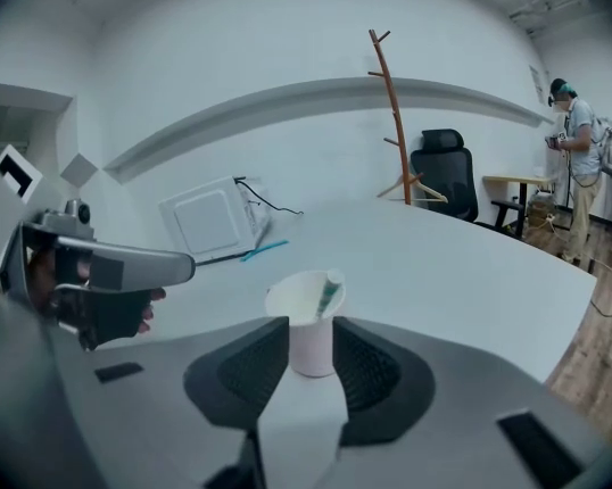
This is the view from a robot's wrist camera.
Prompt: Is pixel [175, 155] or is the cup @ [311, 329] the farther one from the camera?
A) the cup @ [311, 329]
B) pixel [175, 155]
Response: B

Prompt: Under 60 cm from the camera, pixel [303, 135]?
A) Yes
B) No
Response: B

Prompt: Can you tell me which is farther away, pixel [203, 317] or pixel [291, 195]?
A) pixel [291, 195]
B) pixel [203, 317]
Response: A

